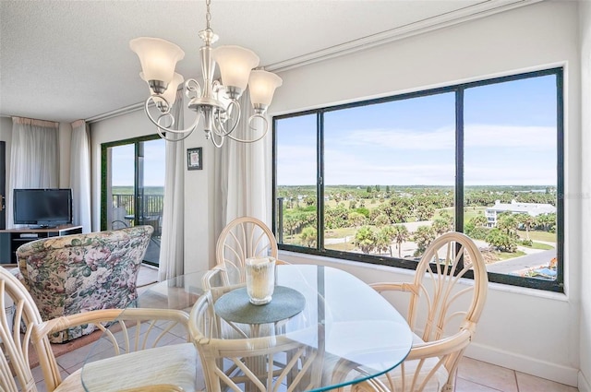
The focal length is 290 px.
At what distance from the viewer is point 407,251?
2457 millimetres

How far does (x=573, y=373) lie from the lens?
1759mm

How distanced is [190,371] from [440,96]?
249 cm

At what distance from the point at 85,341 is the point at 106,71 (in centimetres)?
261

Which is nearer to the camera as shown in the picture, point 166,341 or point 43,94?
point 166,341

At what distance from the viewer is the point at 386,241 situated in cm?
255

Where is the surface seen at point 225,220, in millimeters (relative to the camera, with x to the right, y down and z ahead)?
(-764, 273, 3135)

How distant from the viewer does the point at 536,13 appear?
1856 mm

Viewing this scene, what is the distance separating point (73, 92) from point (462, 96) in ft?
14.5

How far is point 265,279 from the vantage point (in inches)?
51.1

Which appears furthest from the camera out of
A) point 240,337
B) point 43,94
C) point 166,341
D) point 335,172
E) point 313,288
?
point 43,94

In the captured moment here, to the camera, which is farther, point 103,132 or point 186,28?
point 103,132

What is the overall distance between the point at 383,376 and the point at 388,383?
0.03 m

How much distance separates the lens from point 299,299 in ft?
4.63

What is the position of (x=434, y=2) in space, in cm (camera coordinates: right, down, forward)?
(94, -131, 193)

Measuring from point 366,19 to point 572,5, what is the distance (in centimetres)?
124

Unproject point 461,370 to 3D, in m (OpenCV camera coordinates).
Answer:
(1.13, 1.19, 1.95)

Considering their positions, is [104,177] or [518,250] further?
[104,177]

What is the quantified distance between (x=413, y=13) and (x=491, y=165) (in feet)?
4.07

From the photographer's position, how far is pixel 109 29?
2.22 meters

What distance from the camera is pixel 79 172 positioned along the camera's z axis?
16.5ft

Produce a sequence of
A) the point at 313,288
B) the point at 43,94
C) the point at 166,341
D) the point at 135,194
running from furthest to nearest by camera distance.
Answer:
1. the point at 135,194
2. the point at 43,94
3. the point at 166,341
4. the point at 313,288

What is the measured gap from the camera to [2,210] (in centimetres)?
473
